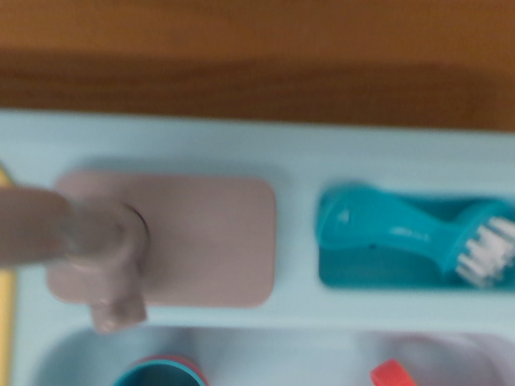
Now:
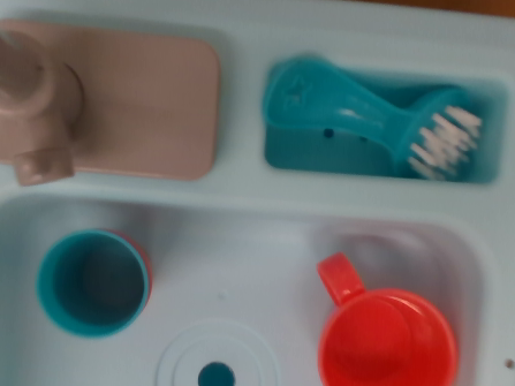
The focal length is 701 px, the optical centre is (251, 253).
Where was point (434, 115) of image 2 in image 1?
[480, 228]
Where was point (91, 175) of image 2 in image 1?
[157, 309]
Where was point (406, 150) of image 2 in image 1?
[453, 261]
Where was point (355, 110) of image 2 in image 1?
[402, 226]
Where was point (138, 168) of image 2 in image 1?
[202, 300]
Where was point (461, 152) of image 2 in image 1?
[507, 259]
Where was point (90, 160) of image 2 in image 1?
[156, 295]
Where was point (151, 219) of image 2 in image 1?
[203, 334]
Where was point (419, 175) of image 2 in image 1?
[468, 283]
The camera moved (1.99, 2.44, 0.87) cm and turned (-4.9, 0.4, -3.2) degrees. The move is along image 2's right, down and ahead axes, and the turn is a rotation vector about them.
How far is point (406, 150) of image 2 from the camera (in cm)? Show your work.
Match in image 1: (453, 261)
Lens distortion: small
Corrected for the turn = (453, 261) rotated by (4.9, -0.4, 3.2) degrees = (449, 212)
Disparity in y = 212 - 150 = 62 px
Pixels from centre = 212 - 253 = -41 px
Depth = (focal length · move down - pixels from centre · move ahead) / disparity = (701 · 2.44 - (-41) · 0.87) / 62 = (1710.44 - (-35.67)) / 62 = 1746.11 / 62 = 28.2 cm
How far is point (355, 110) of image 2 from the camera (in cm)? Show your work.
Match in image 1: (402, 226)
Lens distortion: small
Corrected for the turn = (402, 226) rotated by (4.9, -0.4, 3.2) degrees = (401, 174)
Disparity in y = 174 - 110 = 64 px
Pixels from centre = 174 - 253 = -79 px
Depth = (focal length · move down - pixels from centre · move ahead) / disparity = (701 · 2.44 - (-79) · 0.87) / 64 = (1710.44 - (-68.73)) / 64 = 1779.17 / 64 = 27.8 cm
